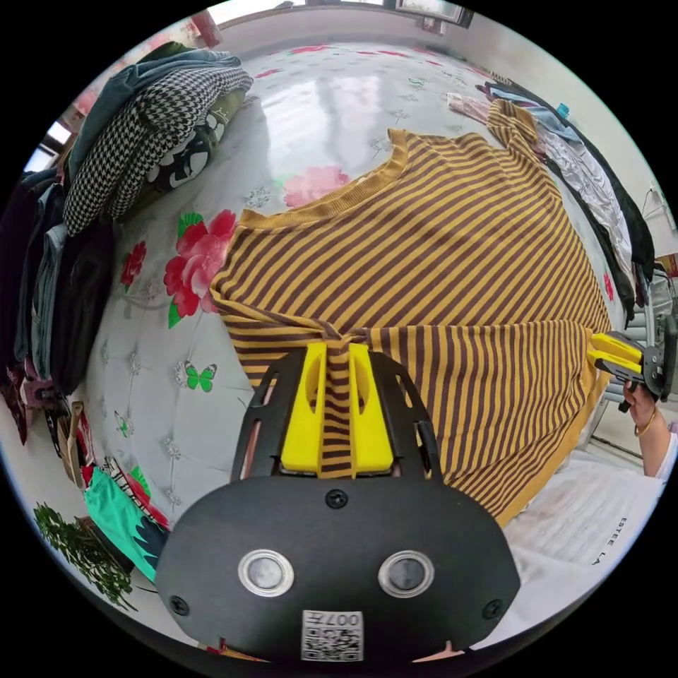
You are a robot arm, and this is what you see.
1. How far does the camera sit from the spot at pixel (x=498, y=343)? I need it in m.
0.18 meters
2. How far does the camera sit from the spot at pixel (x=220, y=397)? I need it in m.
0.20 meters
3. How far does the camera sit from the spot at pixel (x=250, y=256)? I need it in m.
0.19 meters
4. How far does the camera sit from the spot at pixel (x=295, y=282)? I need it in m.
0.19 meters
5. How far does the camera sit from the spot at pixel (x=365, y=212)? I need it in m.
0.19 meters
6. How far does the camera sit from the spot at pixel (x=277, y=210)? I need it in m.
0.20 meters
